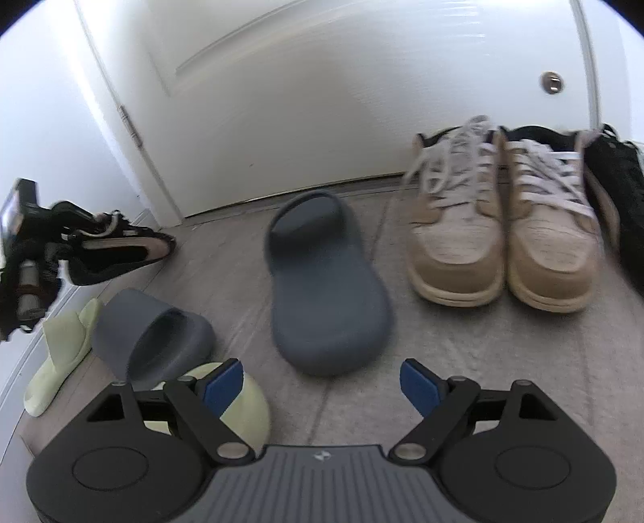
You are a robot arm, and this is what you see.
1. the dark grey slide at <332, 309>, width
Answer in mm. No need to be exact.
That'd be about 94 mm.
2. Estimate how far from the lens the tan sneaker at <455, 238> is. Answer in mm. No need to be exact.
219 mm, roughly.
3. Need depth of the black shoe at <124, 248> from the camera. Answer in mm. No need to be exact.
The black shoe at <124, 248> sits about 355 mm away.
